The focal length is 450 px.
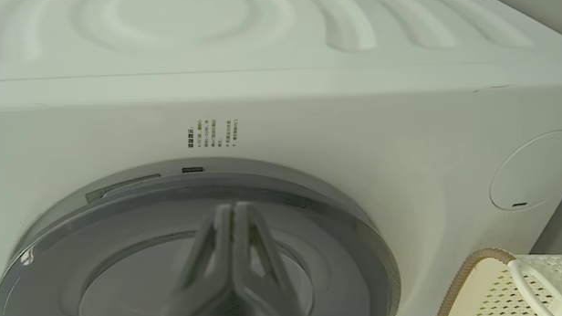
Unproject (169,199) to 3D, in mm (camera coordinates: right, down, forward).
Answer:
(-95, 35, 376)

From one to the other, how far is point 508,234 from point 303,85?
0.338m

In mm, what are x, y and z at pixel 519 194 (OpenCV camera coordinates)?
(263, 41, 526)

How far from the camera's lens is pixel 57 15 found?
45.5 centimetres

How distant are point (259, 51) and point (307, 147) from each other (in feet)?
0.331

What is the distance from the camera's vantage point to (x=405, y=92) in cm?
40.9

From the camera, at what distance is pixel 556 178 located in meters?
0.517

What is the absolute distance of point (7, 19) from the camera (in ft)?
1.465

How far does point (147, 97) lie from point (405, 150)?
25.1cm

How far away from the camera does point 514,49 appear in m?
0.466

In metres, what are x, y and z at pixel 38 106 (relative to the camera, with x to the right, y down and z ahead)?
(-0.196, -0.042, 0.349)

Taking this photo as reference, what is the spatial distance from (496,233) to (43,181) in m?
0.504

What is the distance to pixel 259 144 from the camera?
1.346 ft

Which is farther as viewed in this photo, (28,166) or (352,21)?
(352,21)

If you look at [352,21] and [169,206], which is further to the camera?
[352,21]

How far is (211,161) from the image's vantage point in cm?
40.2

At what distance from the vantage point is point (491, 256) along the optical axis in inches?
21.02

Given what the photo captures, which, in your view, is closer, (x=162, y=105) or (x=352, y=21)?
(x=162, y=105)

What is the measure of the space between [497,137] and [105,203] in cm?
37.7

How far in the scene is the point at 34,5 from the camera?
0.474m

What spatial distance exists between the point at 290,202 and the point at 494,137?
0.219 meters
